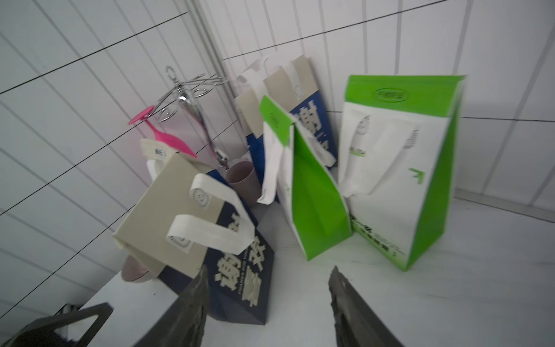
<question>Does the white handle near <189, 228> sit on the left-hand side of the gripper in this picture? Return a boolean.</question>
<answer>True</answer>
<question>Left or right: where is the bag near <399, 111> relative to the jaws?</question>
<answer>Right.</answer>
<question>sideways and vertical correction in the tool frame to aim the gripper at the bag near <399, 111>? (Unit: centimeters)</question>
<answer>13.4 cm right, 5.2 cm up.</answer>
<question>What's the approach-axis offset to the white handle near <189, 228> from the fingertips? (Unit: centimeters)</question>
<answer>10.3 cm.</answer>
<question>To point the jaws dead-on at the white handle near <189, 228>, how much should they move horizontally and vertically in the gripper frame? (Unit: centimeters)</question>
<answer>9.0 cm left, 5.8 cm down.</answer>
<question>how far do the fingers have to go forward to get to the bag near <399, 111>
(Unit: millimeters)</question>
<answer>146 mm.</answer>
